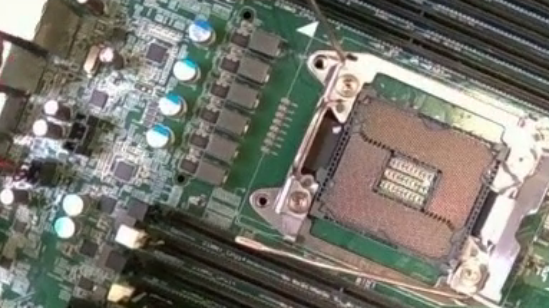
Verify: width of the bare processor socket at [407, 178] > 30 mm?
Yep

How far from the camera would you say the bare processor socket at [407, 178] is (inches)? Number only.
8.3

